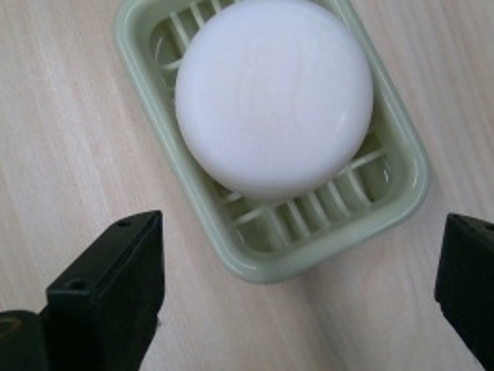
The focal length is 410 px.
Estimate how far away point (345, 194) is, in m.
0.163
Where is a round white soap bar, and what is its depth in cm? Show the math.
Pixel: (275, 95)
Edges: (202, 26), (344, 168)
Apparent span = √((344 − 202)² + (168 − 26)²) = 201 px
True span ≈ 6.3 cm
Depth = focal length × true span ÷ apparent span = 410 × 6.3 ÷ 201 = 12.9 cm
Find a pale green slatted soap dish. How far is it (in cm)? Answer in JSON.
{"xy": [404, 182], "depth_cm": 15.0}
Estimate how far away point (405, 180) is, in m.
0.149
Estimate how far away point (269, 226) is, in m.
0.165
